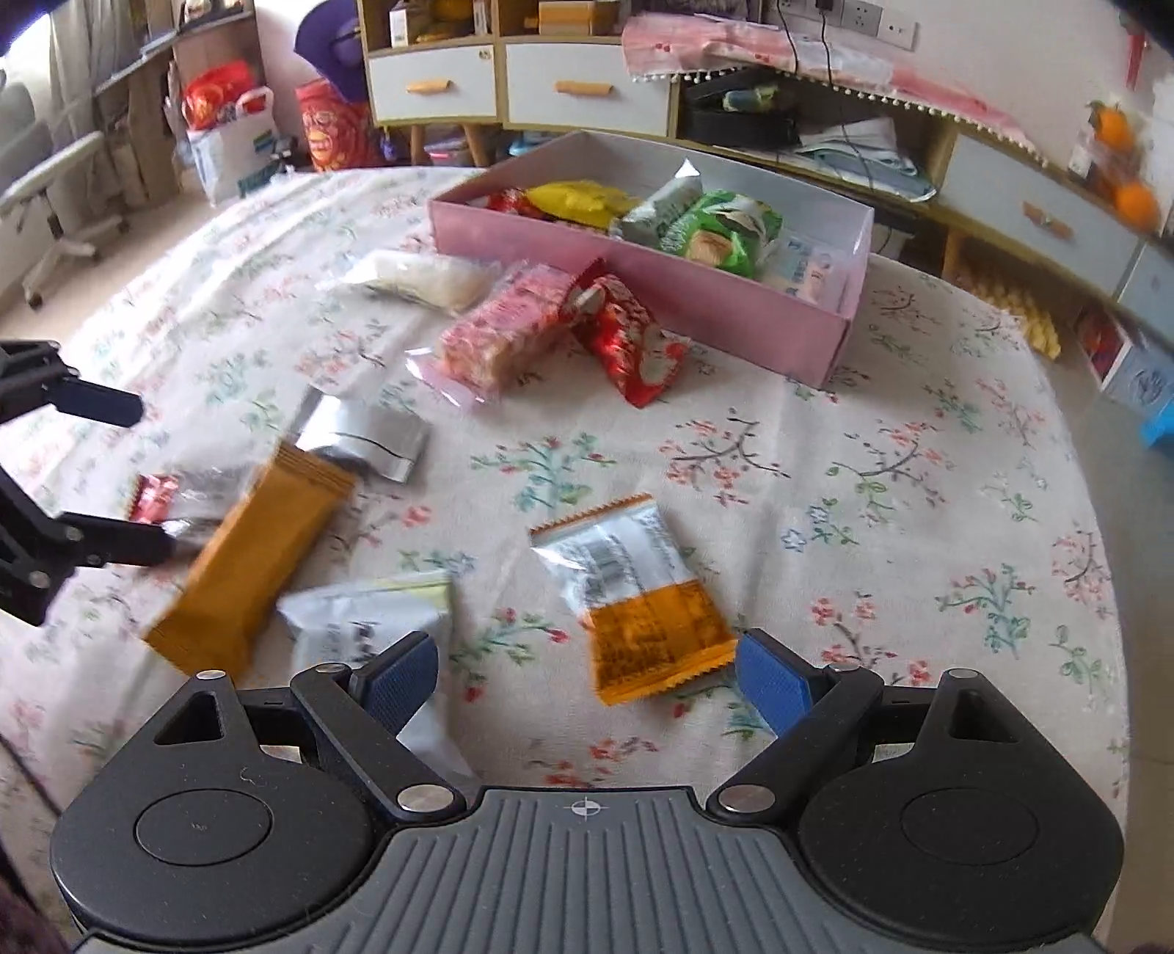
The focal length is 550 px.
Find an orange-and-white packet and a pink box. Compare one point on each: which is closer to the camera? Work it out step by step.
Orange-and-white packet: pixel (637, 595), depth ≈ 17.6 cm
Pink box: pixel (645, 272), depth ≈ 25.9 cm
Compare the depths: 17.6 < 25.9
Answer: orange-and-white packet
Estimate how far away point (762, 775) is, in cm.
6.1
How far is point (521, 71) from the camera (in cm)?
88.2
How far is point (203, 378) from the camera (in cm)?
26.1
